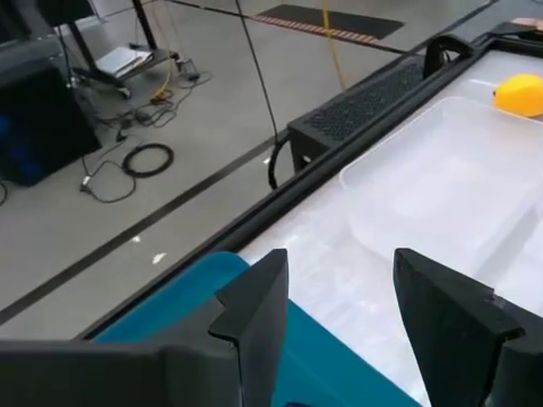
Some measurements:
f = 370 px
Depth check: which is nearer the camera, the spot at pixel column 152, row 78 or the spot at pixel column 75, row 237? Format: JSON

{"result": "spot at pixel column 75, row 237"}

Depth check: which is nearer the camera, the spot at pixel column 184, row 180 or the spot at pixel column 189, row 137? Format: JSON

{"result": "spot at pixel column 184, row 180"}

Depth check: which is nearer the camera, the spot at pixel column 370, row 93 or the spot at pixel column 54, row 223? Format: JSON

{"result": "spot at pixel column 370, row 93"}

